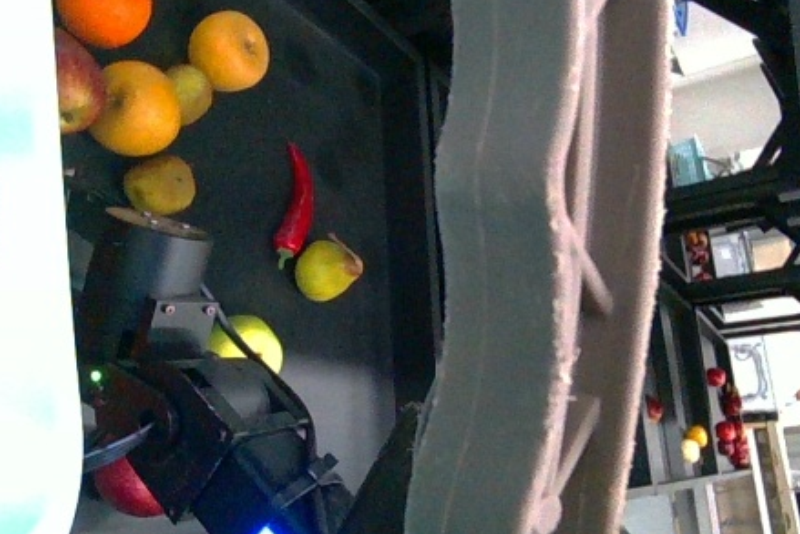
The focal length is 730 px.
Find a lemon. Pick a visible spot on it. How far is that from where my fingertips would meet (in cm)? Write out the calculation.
Where the fingertips would meet: at (458, 431), depth ≈ 10.2 cm
Lemon: at (159, 186), depth ≈ 63.9 cm
Ahead = object depth − fingertip depth = 63.9 − 10.2 = 53.7 cm
Right of the fingertips ≈ -21.6 cm
Down from the fingertips ≈ -10.2 cm
Total distance = √(ahead² + right² + down²) = √(53.7² + (-21.6)² + (-10.2)²) = 58.8 cm
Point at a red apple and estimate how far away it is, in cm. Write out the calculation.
Position in the image: (81, 86)
Edge pixels: (78, 43), (85, 128)
Span in pixels = √((85 − 78)² + (128 − 43)²) = 85 px
Physical span ≈ 6.5 cm
Distance = focal length × physical span / span in pixels = 730 × 6.5 / 85 = 55.8 cm
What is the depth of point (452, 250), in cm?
6.7
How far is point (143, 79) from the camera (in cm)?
60.8
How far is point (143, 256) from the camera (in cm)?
36.6
